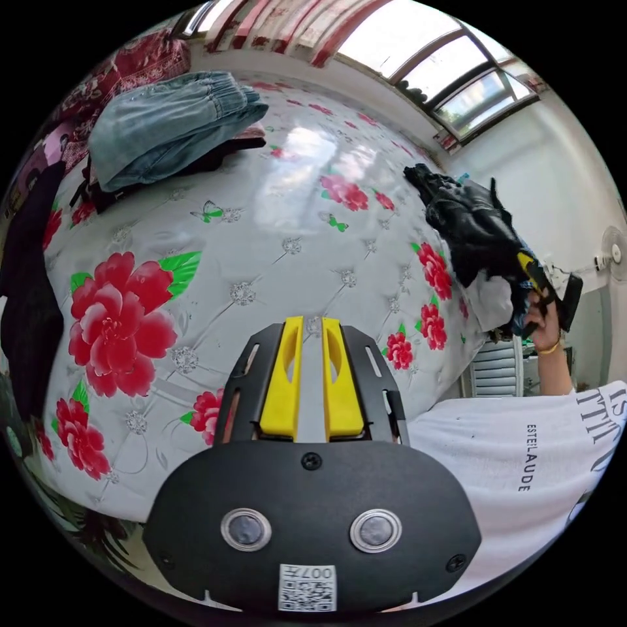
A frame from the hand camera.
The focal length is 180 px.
Question: Point to the flowered bed, then give the depth in millimetres. If something is missing from the image, reply absent.
Answer: [262, 260], 265mm

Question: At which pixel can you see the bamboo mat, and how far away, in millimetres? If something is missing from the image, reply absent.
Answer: absent

